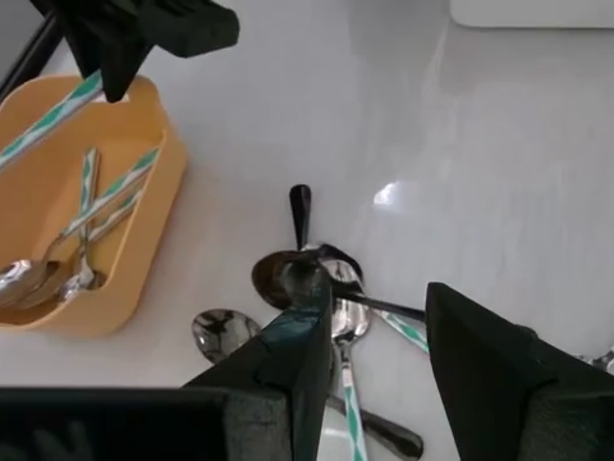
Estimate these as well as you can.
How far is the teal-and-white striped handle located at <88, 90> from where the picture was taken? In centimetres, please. 29.1
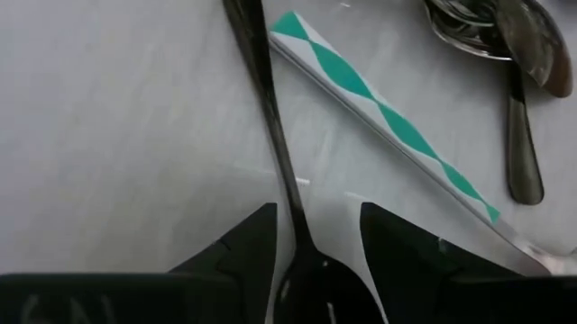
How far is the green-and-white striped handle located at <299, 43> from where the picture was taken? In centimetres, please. 11.2
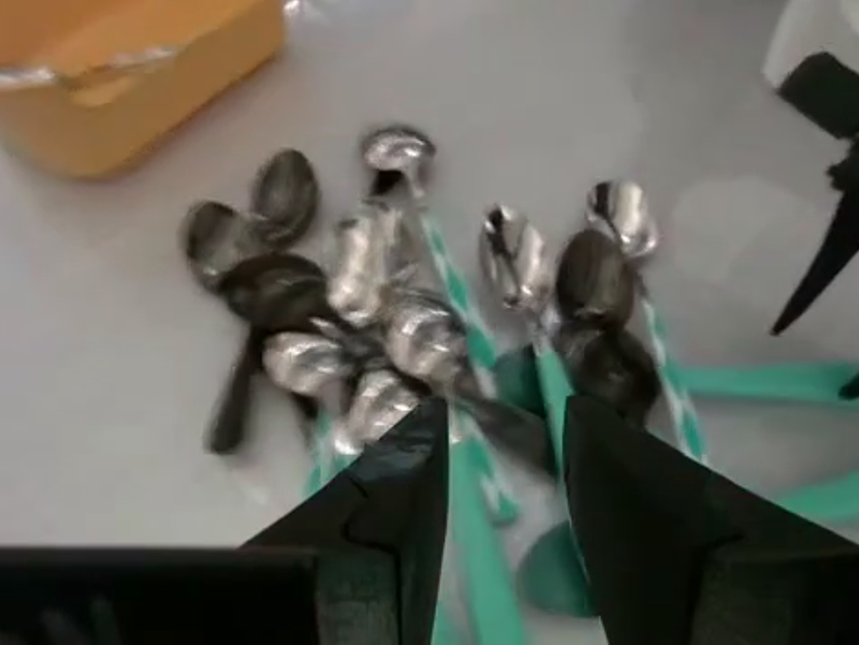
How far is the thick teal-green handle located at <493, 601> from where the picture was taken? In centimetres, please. 22.4
